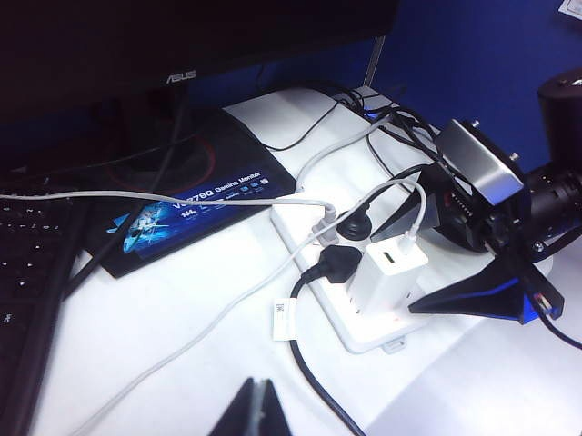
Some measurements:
Operator: Is the charger seen at (391, 272) nearer to the camera than pixel (185, 54), or the other way round? Reply in plain English.
Robot: The nearer to the camera, of pixel (185, 54) and the charger seen at (391, 272), is the charger seen at (391, 272).
Operator: How far would I have to move to get from pixel (185, 54) to the black plug seen at (336, 263) in a straight line in m? A rough figure will do. Reply in plain English.
Robot: The straight-line distance between pixel (185, 54) and the black plug seen at (336, 263) is 0.24 meters.
Operator: I need to know: is the socket seen at (293, 232) over 0.7 meters from the camera? (Y/N)
Robot: N.
Operator: Compute the depth of the white plug seen at (326, 217) in camera coordinates. [m] A rough figure will do. Reply in plain English.
Robot: The white plug seen at (326, 217) appears at a camera distance of 0.43 meters.
Operator: Which has the lower depth value, the black plug seen at (336, 263) or pixel (353, 188)? Reply in plain English.
Robot: Out of the black plug seen at (336, 263) and pixel (353, 188), closest to the camera is the black plug seen at (336, 263).
Operator: Depth of pixel (275, 127) from the viewer in m? A rough figure will do. Reply in plain English.
Robot: The picture puts pixel (275, 127) at a depth of 0.61 meters.
Operator: Would you say pixel (202, 172) or pixel (427, 322) is farther from the camera? Reply in plain English.
Robot: Between pixel (202, 172) and pixel (427, 322), the one lying at greater depth is pixel (202, 172).
Operator: Pixel (461, 333) — depth in m? A rough figure will do. Reply in plain English.
Robot: The estimated depth of pixel (461, 333) from the camera is 0.40 meters.
